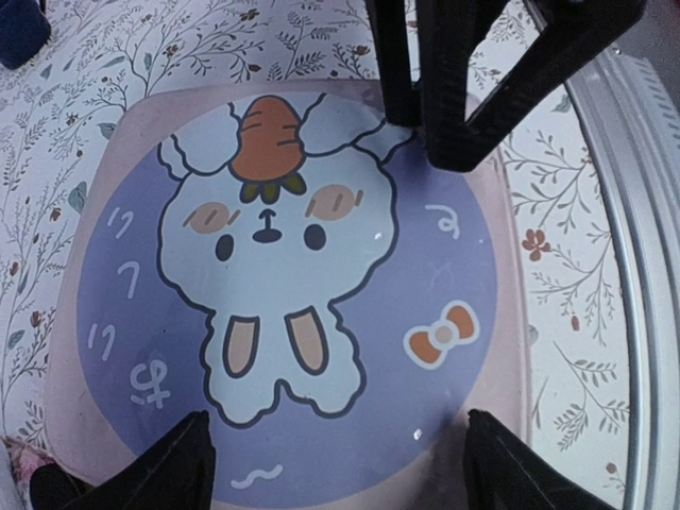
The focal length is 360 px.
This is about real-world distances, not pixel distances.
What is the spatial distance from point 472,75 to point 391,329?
0.20 m

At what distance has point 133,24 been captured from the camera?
28.6 cm

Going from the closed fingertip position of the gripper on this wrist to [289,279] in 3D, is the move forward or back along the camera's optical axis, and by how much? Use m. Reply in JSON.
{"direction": "forward", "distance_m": 0.022}

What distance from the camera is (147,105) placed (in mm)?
154

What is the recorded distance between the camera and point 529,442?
14.6cm

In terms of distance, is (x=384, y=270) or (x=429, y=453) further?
(x=384, y=270)

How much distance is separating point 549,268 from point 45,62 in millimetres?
528

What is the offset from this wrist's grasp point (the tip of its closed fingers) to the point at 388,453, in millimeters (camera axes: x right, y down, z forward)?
(15, 8, 1)

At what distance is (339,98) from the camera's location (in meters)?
0.14

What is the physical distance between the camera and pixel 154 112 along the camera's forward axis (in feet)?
0.50

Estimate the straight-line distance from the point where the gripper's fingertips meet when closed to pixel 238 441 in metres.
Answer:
0.03

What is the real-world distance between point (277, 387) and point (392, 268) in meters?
0.05

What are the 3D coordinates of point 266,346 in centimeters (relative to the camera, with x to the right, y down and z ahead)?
(-2.2, 3.0, 10.9)

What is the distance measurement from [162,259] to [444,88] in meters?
0.11

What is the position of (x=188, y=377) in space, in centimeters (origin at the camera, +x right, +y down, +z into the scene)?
(-4.9, 4.2, 10.7)

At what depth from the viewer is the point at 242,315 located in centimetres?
11.3

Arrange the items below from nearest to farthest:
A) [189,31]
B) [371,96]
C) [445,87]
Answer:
[445,87] → [371,96] → [189,31]

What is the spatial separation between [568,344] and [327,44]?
0.26m

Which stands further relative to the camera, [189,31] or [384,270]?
[189,31]

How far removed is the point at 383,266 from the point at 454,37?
0.07m

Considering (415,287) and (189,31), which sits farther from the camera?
(189,31)

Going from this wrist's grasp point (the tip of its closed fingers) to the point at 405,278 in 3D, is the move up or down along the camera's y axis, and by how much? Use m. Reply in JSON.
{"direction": "up", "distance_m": 0.043}

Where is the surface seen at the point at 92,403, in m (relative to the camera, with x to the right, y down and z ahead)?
(-0.091, 0.057, 0.105)

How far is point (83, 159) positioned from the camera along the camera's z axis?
0.22 metres

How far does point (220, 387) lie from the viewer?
0.11m

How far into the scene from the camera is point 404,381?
4.01 inches

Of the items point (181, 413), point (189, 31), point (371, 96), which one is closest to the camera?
point (181, 413)
